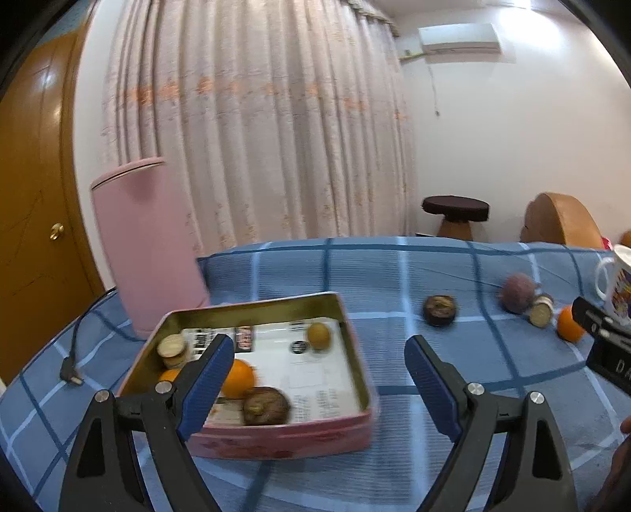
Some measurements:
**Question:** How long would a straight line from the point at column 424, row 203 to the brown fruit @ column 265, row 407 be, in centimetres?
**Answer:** ~205.0 cm

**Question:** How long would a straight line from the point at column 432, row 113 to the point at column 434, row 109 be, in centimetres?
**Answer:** ~4.9 cm

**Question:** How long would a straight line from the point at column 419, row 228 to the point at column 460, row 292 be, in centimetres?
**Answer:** ~241.0 cm

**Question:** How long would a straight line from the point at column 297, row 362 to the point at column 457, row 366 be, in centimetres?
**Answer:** ~15.3 cm

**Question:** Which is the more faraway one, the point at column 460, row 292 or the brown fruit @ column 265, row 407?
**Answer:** the point at column 460, row 292

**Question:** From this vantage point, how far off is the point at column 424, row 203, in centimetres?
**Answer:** ~184.8 cm

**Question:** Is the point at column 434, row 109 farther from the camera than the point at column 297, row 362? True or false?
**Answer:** true

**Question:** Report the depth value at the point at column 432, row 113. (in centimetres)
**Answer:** ~185.0 cm

